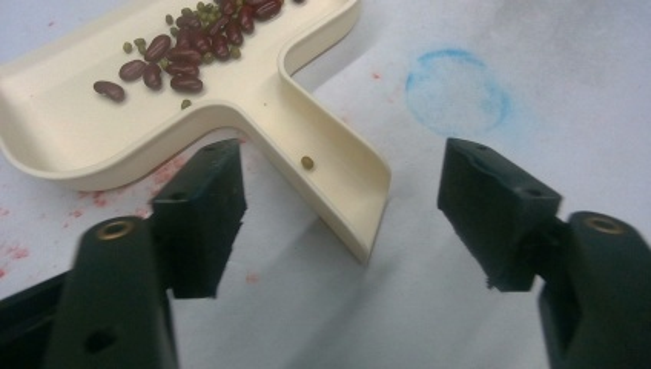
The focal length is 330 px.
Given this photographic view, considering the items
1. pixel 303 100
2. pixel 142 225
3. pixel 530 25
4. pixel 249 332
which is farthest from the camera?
pixel 530 25

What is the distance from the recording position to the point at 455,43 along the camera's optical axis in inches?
6.47

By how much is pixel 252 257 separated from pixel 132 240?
0.210ft

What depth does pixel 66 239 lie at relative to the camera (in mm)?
131

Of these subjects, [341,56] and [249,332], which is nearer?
[249,332]

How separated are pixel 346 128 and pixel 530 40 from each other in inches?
4.23

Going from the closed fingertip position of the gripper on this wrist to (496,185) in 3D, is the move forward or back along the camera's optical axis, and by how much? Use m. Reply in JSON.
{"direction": "back", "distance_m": 0.031}

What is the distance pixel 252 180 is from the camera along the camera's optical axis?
13.8 centimetres

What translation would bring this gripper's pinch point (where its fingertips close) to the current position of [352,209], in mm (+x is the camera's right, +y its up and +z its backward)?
(6, -14, -24)

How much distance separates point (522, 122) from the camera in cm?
14.5

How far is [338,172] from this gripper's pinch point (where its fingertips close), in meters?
0.03

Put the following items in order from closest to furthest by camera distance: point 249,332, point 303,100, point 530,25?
1. point 249,332
2. point 303,100
3. point 530,25

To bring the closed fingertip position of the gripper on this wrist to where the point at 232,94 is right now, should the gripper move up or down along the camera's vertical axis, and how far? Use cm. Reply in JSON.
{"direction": "up", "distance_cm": 3.8}

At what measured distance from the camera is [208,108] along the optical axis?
138 mm

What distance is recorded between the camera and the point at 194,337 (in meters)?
0.12

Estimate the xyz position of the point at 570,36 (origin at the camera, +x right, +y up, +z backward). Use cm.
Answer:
(12.1, 7.4, -16.4)

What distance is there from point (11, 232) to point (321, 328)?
131 mm

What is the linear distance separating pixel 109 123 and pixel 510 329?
18.4 centimetres

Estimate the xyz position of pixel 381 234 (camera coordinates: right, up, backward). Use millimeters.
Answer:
(21, -19, -127)

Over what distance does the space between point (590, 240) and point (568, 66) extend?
13.2 centimetres

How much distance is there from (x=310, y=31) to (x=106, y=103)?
0.10 m

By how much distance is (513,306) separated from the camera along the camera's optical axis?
0.379 ft

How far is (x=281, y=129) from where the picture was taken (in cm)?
14.7

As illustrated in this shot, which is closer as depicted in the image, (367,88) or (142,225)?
(142,225)

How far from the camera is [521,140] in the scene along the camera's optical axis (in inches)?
5.57

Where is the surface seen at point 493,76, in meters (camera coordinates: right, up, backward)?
(0.079, 0.051, -0.156)

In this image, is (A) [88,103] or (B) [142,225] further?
(A) [88,103]
